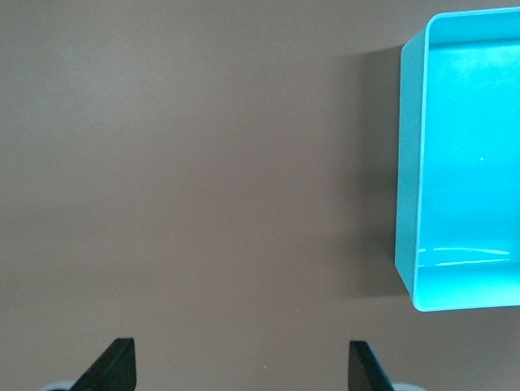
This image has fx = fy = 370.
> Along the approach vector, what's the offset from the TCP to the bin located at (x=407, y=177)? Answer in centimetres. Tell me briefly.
About 29.5 cm.
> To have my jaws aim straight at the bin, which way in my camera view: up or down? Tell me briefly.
Up in the wrist-cam view.
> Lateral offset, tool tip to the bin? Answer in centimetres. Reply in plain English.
18.5 cm to the right to line up with the bin.
